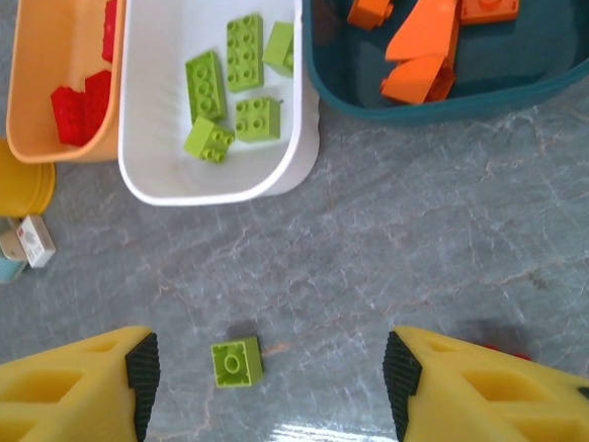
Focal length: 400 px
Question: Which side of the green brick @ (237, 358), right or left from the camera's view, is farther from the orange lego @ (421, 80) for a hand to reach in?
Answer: left

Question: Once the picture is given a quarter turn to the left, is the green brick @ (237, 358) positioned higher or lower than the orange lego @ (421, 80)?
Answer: lower

